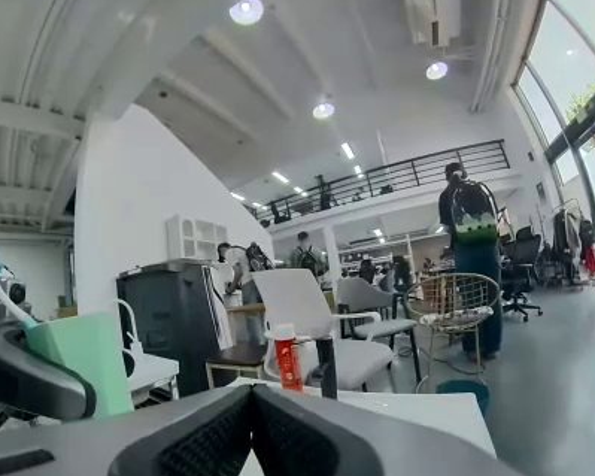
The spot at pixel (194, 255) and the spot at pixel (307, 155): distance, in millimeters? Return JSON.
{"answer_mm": 5118}
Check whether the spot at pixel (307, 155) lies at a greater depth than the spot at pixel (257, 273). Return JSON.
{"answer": true}
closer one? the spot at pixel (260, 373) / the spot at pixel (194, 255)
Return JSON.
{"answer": "spot at pixel (260, 373)"}
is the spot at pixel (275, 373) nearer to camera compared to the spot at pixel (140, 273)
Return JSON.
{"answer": true}
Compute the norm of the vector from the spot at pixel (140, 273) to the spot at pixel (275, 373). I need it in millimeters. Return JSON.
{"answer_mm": 1017}
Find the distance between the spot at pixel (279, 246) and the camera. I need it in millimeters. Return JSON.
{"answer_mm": 6880}
